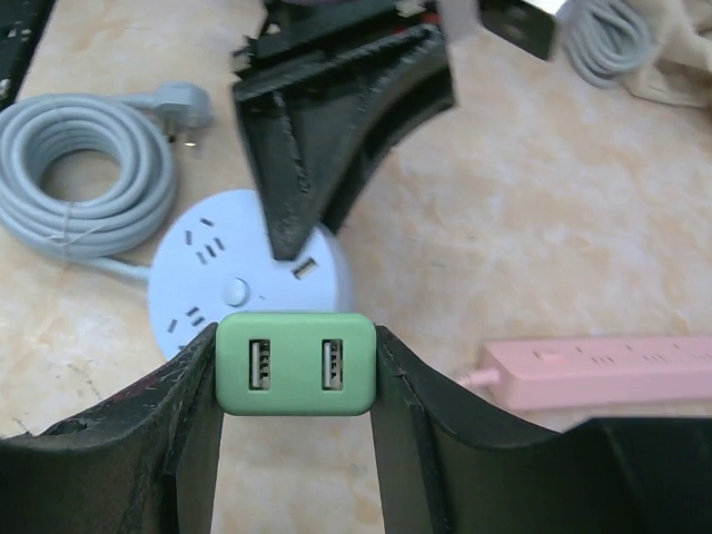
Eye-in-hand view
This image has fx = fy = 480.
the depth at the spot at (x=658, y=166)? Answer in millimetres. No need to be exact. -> 458
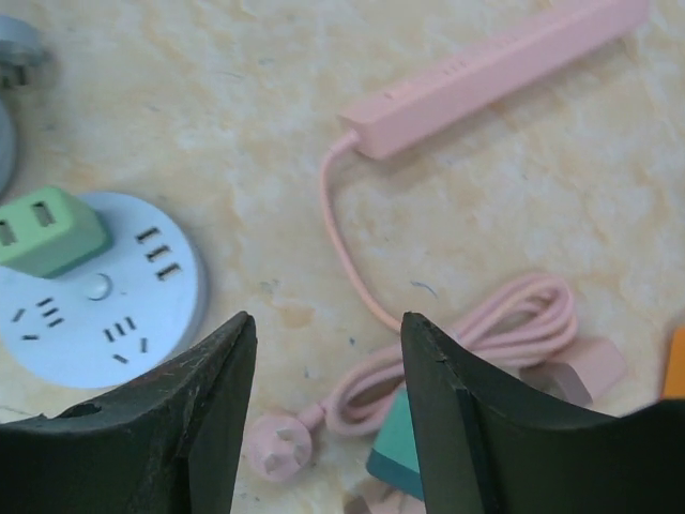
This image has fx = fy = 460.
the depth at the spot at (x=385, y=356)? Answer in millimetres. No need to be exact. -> 272
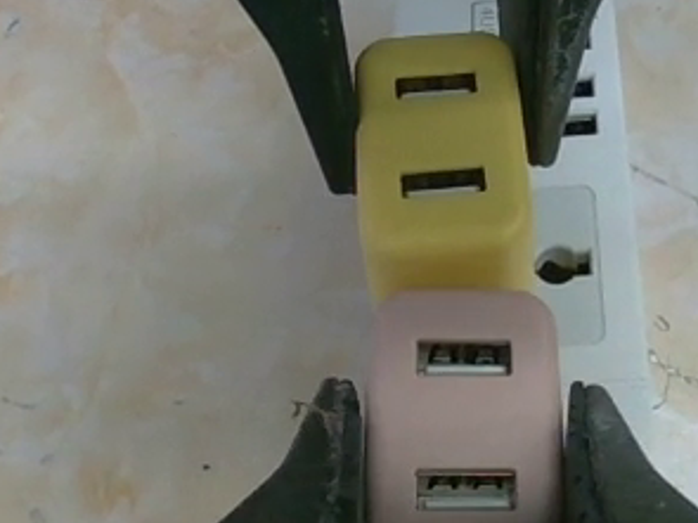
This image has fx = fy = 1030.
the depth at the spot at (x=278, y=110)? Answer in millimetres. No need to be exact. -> 261
